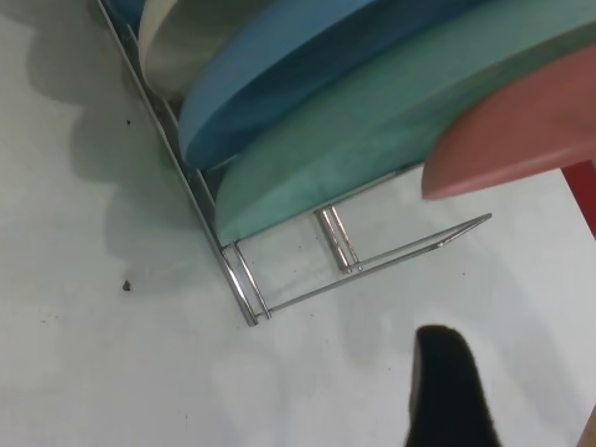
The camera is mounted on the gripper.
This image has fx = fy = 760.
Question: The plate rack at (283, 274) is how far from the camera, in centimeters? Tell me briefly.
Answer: It's roughly 36.0 cm from the lens.

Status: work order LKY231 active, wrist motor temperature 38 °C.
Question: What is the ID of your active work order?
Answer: The active work order is LKY231.

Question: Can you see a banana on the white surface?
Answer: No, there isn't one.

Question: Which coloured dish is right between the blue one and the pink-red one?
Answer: The teal-green one.

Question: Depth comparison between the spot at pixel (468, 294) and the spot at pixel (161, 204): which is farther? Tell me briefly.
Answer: It would be the spot at pixel (468, 294).

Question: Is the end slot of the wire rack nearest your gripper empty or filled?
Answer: The end slot of the wire rack is empty.

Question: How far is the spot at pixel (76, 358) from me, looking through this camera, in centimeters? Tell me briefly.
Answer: The camera is 27.2 cm from the spot at pixel (76, 358).

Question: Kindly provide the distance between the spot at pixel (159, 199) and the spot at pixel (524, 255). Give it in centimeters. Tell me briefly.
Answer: Close to 31.5 cm.

